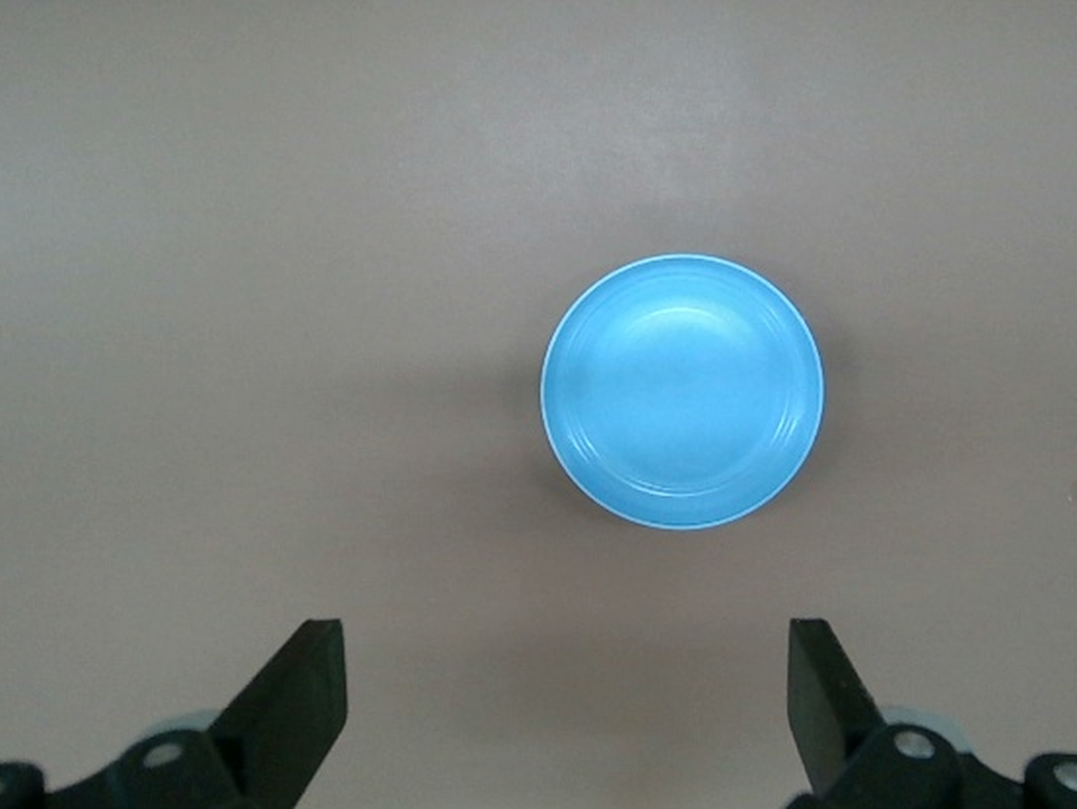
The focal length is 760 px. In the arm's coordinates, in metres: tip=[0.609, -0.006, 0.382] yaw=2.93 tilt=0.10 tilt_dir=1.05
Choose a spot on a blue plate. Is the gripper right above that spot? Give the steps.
Blue plate: at (681, 376)
Going straight down, the gripper lands at: (618, 338)
Error right in the image ≈ 0.045 m
Error up in the image ≈ -0.028 m
Image right, in the arm's axes = (cos(yaw), sin(yaw)) = (cos(2.93), sin(2.93)) = (-0.978, 0.210)
Image up, in the arm's axes = (-sin(yaw), cos(yaw)) = (-0.210, -0.978)
Move = error right * image right + error up * image up = 0.045 * (-0.978, 0.210) + (-0.028) * (-0.210, -0.978) = (-0.038, 0.037) m
New position = tip + move = (0.609, -0.006) + (-0.038, 0.037) = (0.571, 0.031) m
Distance to move = sqrt((-0.038)^2 + 0.037^2) = 0.053 m
Lined up (within 0.02 m)? 0.053 >= 0.02, so no
